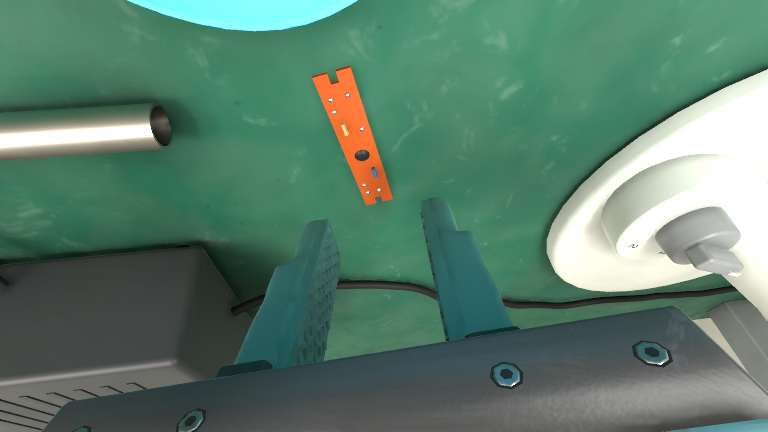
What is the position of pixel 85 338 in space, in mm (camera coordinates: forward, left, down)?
(175, 139, 57)

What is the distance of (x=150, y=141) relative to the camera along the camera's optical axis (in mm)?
137

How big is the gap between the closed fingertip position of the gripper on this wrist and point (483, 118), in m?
0.070

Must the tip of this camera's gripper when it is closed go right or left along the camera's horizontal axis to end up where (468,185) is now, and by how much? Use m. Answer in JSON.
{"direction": "right", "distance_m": 0.048}

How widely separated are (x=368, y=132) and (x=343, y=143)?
0.013 meters

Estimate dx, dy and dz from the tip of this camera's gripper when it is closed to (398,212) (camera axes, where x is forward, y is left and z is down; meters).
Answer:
(0.063, -0.010, -0.008)

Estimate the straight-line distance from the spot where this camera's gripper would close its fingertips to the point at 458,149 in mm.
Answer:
61

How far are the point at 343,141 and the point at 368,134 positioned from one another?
12 millimetres

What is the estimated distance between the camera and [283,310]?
101 mm

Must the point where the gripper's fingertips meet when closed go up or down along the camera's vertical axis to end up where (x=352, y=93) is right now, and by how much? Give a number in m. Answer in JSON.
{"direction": "up", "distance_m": 0.055}

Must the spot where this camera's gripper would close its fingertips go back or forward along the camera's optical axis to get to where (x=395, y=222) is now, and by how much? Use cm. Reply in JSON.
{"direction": "forward", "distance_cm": 7.0}

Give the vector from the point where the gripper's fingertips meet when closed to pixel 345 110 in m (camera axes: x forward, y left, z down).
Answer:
(0.002, 0.014, -0.049)

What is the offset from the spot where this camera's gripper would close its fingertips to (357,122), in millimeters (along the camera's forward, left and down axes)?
(8, 9, -46)

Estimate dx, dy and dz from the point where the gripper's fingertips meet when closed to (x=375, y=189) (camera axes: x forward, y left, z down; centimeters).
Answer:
(4.3, 0.2, -2.0)

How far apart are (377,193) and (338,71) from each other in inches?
2.85

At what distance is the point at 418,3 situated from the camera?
0.415 ft

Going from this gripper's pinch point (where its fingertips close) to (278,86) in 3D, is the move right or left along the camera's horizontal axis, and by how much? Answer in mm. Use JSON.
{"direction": "left", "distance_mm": 39}

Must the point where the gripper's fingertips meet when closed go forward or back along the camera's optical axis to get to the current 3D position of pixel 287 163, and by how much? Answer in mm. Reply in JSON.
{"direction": "forward", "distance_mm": 23}

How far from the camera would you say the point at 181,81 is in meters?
0.138

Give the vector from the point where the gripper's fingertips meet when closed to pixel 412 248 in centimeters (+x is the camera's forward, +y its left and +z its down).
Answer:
(9.5, -2.1, 1.6)
